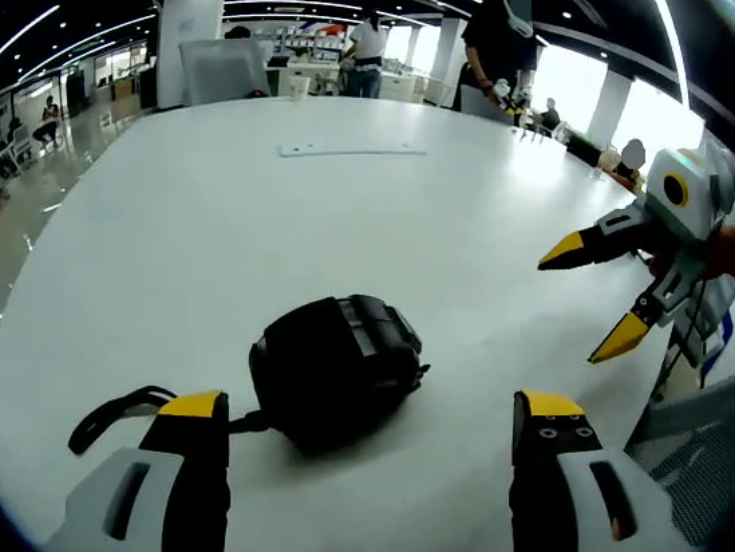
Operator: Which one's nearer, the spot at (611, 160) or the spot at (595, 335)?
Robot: the spot at (595, 335)
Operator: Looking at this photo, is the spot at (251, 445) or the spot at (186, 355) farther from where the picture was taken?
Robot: the spot at (186, 355)
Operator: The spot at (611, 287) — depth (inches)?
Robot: 12.9 in
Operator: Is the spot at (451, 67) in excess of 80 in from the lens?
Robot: yes
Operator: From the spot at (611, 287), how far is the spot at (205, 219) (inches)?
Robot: 23.2 in
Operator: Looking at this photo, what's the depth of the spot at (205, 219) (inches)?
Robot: 11.5 in
